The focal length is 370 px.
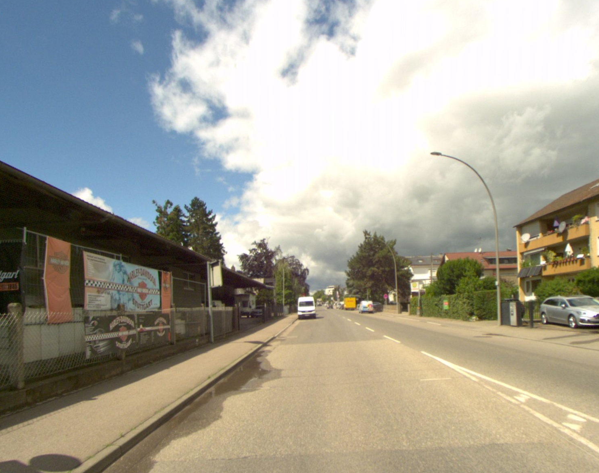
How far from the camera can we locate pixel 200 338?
52.4ft

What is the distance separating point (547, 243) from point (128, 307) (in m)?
36.2

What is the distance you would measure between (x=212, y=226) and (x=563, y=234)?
5736 centimetres

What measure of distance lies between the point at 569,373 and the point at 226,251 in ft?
221

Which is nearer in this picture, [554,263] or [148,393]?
[148,393]

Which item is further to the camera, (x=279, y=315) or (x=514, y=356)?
(x=279, y=315)

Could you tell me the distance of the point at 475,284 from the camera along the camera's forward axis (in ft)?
79.2

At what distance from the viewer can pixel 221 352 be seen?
1266 centimetres

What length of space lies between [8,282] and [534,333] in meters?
18.2

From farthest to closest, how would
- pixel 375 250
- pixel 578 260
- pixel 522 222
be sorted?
pixel 375 250
pixel 522 222
pixel 578 260

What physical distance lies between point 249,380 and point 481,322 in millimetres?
19174

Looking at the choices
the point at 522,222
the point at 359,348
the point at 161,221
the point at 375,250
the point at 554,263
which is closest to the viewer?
the point at 359,348

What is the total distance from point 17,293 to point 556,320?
20.7 meters

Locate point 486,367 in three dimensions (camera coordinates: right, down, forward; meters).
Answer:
(4.55, 3.14, 8.26)

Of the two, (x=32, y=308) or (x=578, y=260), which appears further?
(x=578, y=260)

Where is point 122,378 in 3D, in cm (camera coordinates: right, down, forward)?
(-392, 316, 802)

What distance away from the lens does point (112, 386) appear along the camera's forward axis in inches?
288

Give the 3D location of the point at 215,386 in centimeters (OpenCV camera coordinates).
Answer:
(-177, 317, 752)

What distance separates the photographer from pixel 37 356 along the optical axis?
735 cm

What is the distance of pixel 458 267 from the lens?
26928 millimetres

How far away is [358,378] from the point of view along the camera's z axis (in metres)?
7.69

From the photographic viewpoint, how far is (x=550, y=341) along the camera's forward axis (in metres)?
13.0

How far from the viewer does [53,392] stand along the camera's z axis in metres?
6.00
